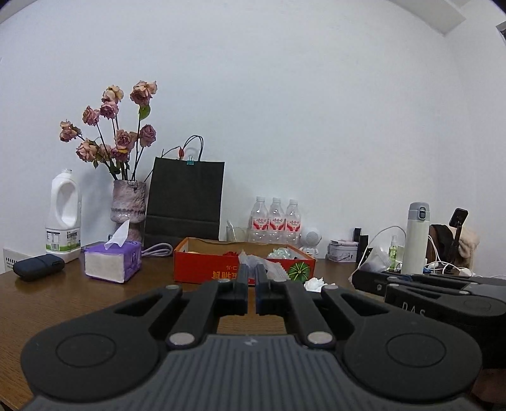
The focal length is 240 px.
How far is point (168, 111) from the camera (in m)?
0.843
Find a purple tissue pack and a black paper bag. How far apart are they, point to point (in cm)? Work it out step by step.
Purple tissue pack: pixel (114, 261), depth ≈ 41.5 cm
Black paper bag: pixel (185, 199), depth ≈ 75.3 cm
Offset in the image plane ≈ 15.5 cm
Depth offset = 75.3 − 41.5 = 33.8 cm
Straight-line distance = √(offset in the image plane² + depth offset²) = √(15.5² + 33.8²) = 37.2 cm
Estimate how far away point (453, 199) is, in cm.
101.2
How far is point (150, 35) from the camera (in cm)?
81.9
